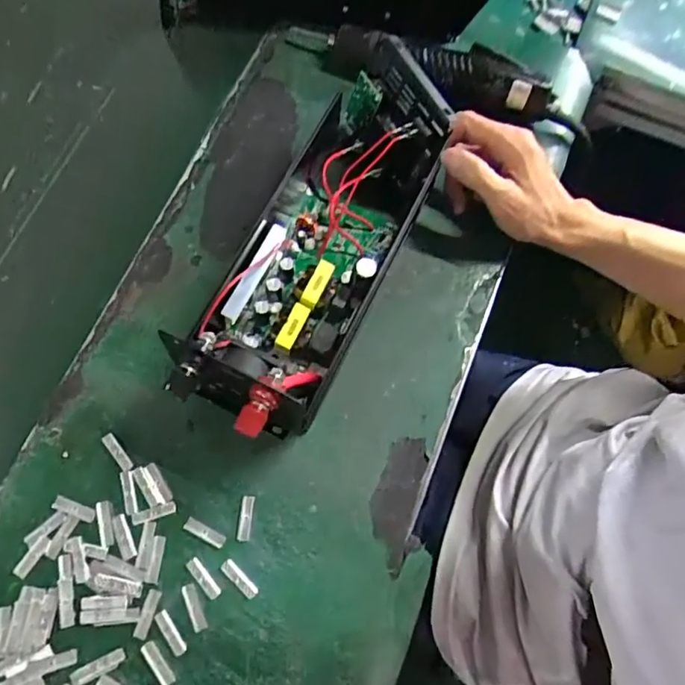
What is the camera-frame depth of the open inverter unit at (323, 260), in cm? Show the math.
Opposite edges: (398, 37), (180, 398)
True size across the line of sight ≈ 31.0 cm
Size in the image = sqrt((398 - 180)^2 + (398 - 37)^2) = 422 px
Focal length ≈ 540 px
Depth = focal length * true size / size in the image = 540 * 31.0 / 422 = 39.7 cm
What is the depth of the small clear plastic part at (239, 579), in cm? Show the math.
Opposite edges: (223, 562), (255, 596)
True size across the line of sight ≈ 3.3 cm
Size in the image = sqrt((255 - 223)^2 + (596 - 562)^2) = 47 px
Depth = focal length * true size / size in the image = 540 * 3.3 / 47 = 37.9 cm
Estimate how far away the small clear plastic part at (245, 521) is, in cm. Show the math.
Opposite edges: (249, 495), (242, 542)
True size across the line of sight ≈ 3.4 cm
Size in the image = sqrt((249 - 242)^2 + (542 - 495)^2) = 48 px
Depth = focal length * true size / size in the image = 540 * 3.4 / 48 = 38.2 cm
